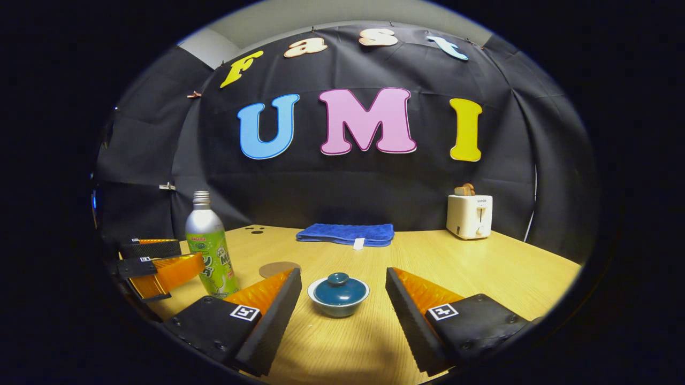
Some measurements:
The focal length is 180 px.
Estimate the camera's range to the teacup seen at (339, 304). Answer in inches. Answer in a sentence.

It's 6.4 in away.

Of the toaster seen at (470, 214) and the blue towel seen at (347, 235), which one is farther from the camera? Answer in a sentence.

The blue towel is the more distant one.

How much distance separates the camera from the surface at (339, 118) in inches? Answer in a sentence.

I'd say 23.7 in.

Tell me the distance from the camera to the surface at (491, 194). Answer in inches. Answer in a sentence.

The surface at (491, 194) sits about 21.7 in away.

